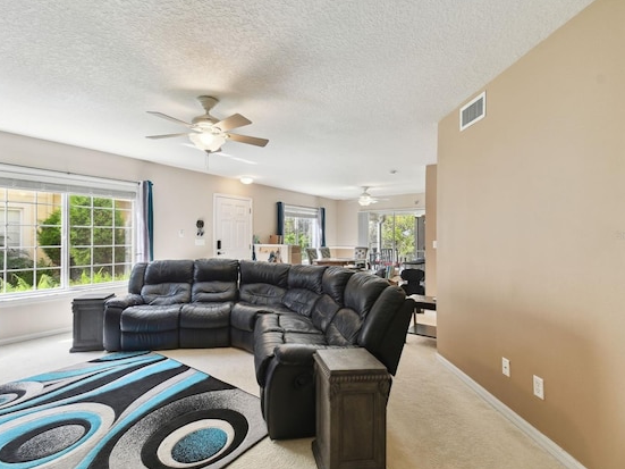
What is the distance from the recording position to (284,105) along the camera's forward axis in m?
3.07

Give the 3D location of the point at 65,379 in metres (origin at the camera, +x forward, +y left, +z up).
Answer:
(2.76, 2.29, -1.34)

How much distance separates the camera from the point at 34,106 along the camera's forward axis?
295 centimetres

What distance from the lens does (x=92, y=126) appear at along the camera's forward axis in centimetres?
353

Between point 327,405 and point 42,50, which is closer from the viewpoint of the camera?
point 327,405

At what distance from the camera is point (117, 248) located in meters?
4.98

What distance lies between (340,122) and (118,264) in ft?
13.7

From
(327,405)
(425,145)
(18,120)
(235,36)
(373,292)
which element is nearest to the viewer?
(327,405)

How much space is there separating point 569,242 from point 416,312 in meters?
3.78

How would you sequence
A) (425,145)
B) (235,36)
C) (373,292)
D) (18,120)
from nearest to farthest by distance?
(235,36)
(373,292)
(18,120)
(425,145)

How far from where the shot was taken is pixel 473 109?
2.93m

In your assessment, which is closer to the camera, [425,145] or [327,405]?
[327,405]

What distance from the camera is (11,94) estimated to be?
2709mm

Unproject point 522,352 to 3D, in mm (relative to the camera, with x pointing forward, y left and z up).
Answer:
(2299, -1461, -827)

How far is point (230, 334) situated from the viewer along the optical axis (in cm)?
378

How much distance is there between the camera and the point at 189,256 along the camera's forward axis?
19.7 feet

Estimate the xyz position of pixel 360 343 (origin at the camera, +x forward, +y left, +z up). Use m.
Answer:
(2.17, -0.32, -0.74)

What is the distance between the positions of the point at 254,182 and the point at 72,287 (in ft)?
13.7

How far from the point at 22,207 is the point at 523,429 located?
230 inches

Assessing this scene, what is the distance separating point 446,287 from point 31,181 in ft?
17.4

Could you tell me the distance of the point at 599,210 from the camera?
1.78 m

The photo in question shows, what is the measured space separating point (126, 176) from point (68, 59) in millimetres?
3011

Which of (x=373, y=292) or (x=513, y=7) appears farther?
(x=373, y=292)
